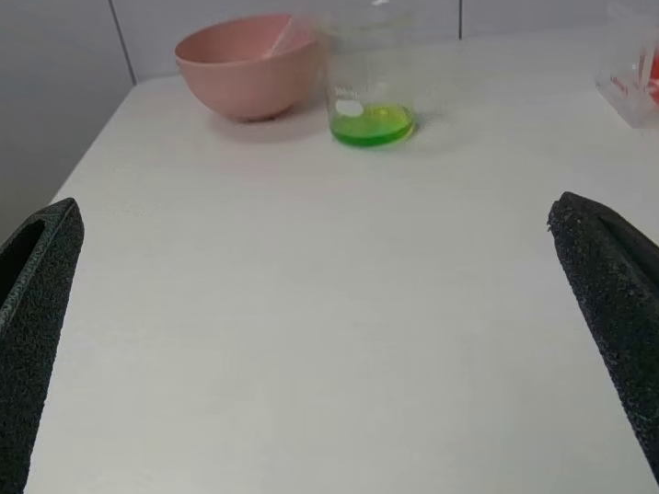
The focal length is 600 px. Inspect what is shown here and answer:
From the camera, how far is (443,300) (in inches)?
14.01

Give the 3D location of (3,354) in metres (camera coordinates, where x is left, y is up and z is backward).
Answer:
(0.047, -0.015, -0.081)

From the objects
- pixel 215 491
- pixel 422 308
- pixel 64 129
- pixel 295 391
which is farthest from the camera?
pixel 64 129

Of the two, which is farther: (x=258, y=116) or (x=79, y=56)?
(x=79, y=56)

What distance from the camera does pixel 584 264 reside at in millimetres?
116

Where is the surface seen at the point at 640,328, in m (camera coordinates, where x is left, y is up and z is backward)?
(-0.048, -0.013, -0.098)

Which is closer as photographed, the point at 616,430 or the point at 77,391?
the point at 616,430

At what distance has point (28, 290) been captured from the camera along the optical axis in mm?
91

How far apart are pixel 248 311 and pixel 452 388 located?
130 mm

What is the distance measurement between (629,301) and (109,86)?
29.81 inches

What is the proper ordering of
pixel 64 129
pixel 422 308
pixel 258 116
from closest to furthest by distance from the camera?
pixel 422 308 < pixel 258 116 < pixel 64 129

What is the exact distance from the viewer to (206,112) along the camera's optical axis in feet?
1.96

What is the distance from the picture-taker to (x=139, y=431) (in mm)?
300

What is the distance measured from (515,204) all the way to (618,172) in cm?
8.2

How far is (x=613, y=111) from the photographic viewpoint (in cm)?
50.6

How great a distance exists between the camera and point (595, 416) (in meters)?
0.29

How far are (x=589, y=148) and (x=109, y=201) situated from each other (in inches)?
15.07

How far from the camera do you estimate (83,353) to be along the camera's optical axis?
34.8cm

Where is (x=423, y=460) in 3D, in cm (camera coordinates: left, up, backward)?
(-4.2, -9.6, -27.5)

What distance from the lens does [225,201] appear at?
0.47 m

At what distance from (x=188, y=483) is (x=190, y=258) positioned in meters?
0.18

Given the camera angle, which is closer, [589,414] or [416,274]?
[589,414]

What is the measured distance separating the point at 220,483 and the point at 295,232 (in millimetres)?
196
